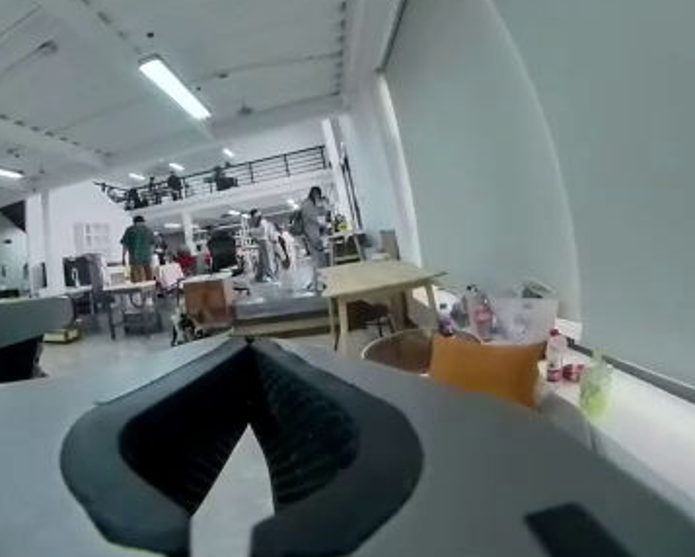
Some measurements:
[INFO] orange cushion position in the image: (489, 369)
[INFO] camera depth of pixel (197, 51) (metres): 1.80
